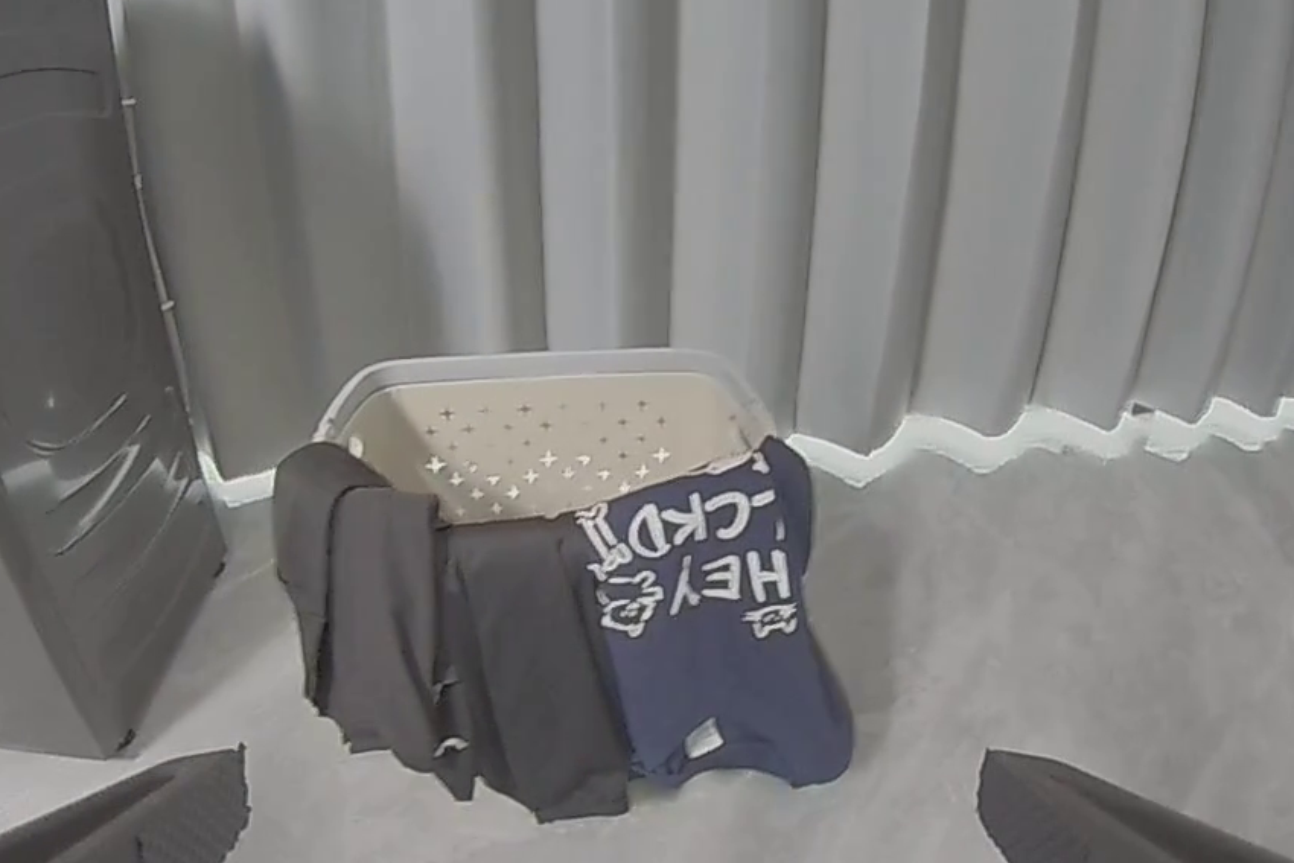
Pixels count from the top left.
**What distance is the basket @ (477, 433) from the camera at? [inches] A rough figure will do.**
Roughly 32 in.

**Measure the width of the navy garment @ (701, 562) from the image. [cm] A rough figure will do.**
Something like 15 cm.

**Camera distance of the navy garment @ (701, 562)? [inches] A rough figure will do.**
Somewhere near 22 in.

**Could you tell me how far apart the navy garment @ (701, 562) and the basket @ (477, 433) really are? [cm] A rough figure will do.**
Roughly 33 cm.

